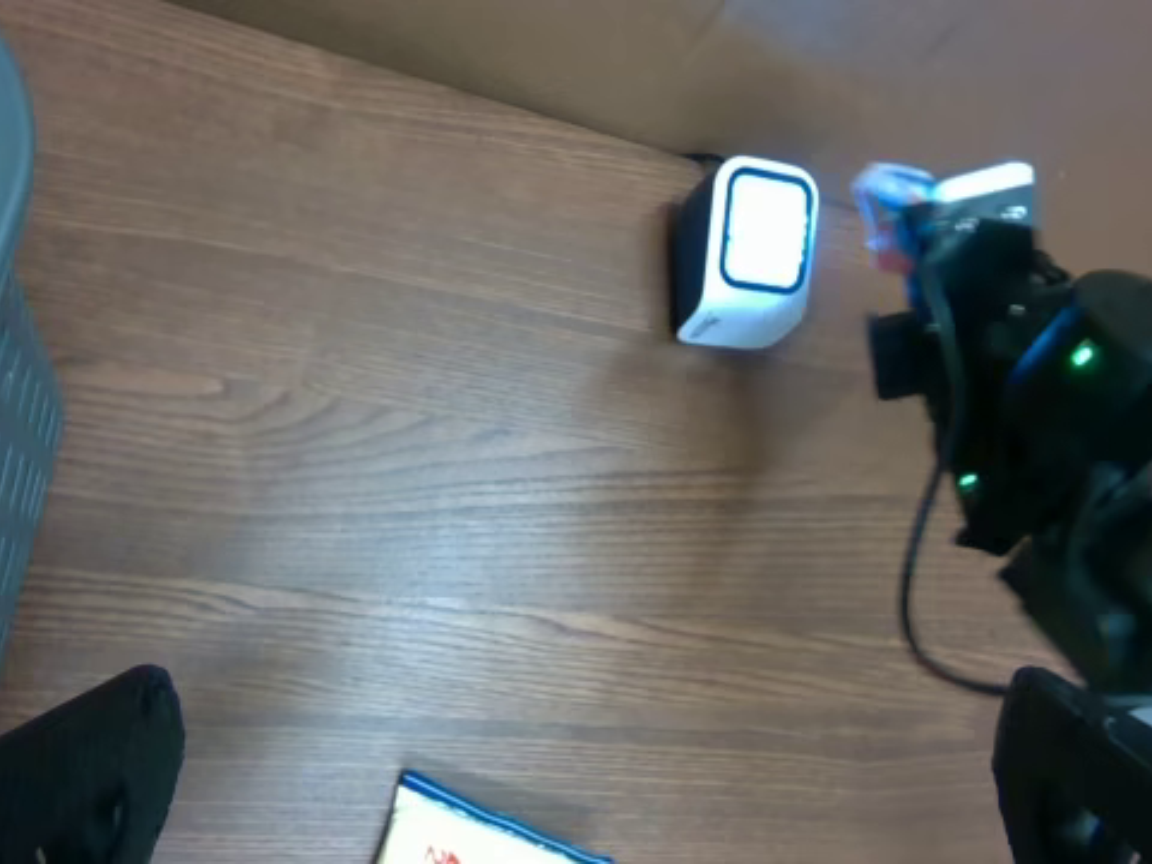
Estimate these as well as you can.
Width of the white barcode scanner at 745,231 please. Give it in cm. 10.2 cm.
